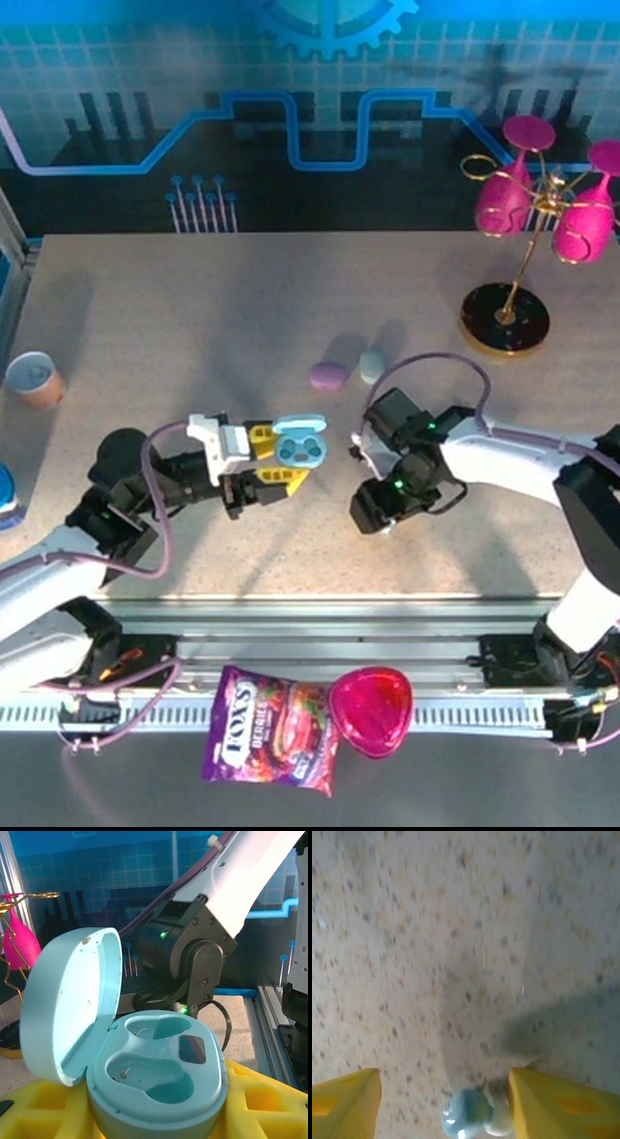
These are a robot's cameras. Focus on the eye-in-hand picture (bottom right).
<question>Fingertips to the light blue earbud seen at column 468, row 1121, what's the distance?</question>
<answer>About 0.017 m</answer>
